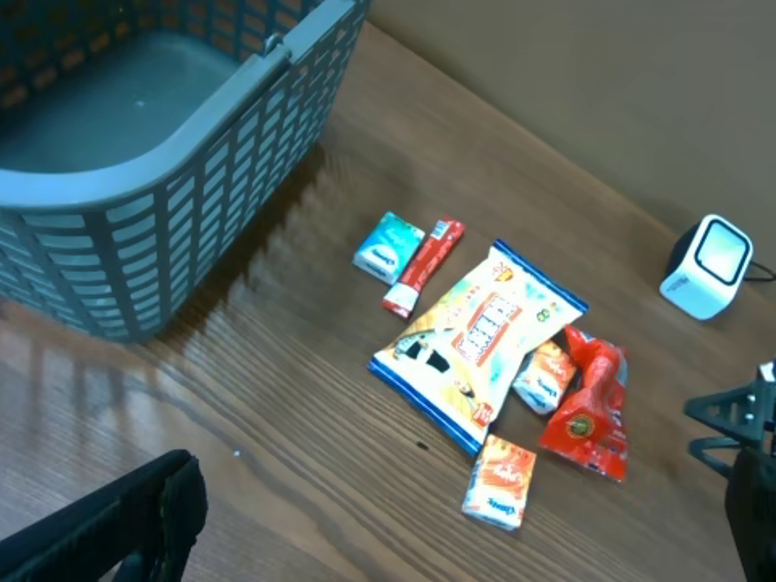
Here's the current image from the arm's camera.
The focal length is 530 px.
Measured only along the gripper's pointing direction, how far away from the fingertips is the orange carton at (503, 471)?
Estimated 30 cm.

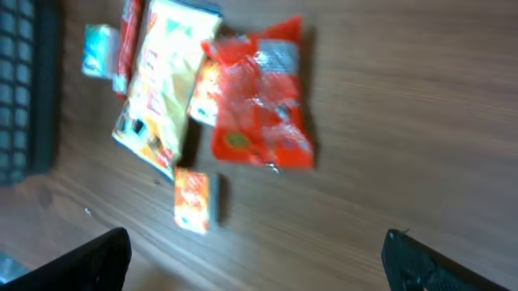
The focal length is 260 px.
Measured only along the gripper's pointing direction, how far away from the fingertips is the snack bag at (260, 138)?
Estimated 18 cm.

